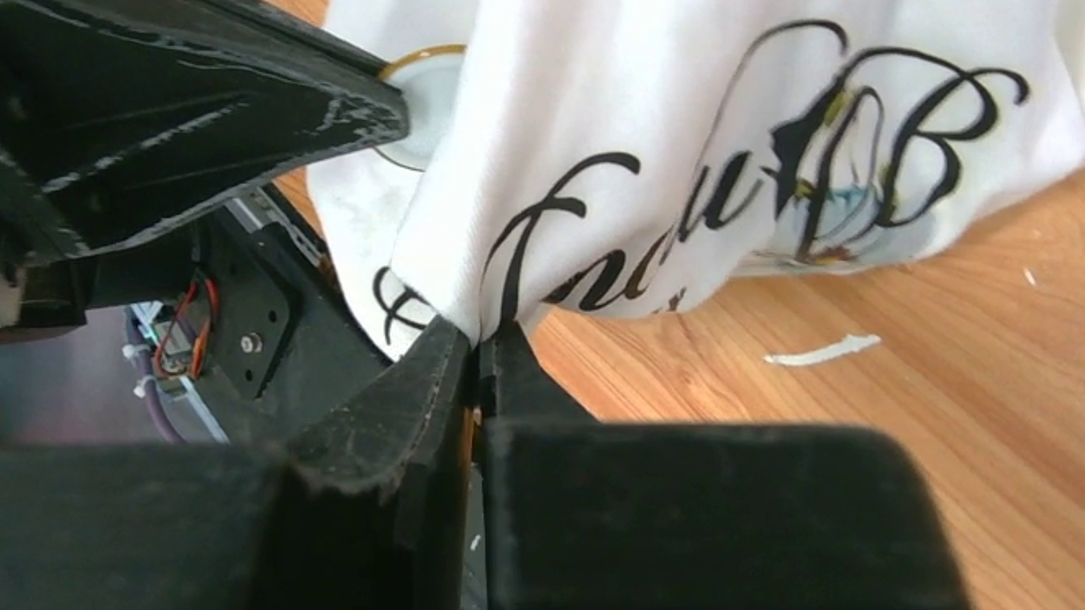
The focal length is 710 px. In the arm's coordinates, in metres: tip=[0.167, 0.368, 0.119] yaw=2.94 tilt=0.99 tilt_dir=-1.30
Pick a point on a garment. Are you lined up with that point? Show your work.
Garment: pixel (817, 41)
Spot straight below the gripper: (677, 276)
Gap right in the image: about 0.060 m
Gap up in the image: about 0.056 m
Image right, in the arm's axes = (cos(yaw), sin(yaw)) = (cos(2.94), sin(2.94)) = (-0.980, 0.200)
Image up, in the arm's axes = (-sin(yaw), cos(yaw)) = (-0.200, -0.980)
Move = gap right * image right + gap up * image up = 0.060 * (-0.980, 0.200) + 0.056 * (-0.200, -0.980) = (-0.070, -0.043) m
New position = tip + move = (0.167, 0.368) + (-0.070, -0.043) = (0.097, 0.325) m
Length of the move = sqrt((-0.070)^2 + (-0.043)^2) = 0.082 m
Lined up (within 0.02 m)? 0.082 >= 0.02, so no
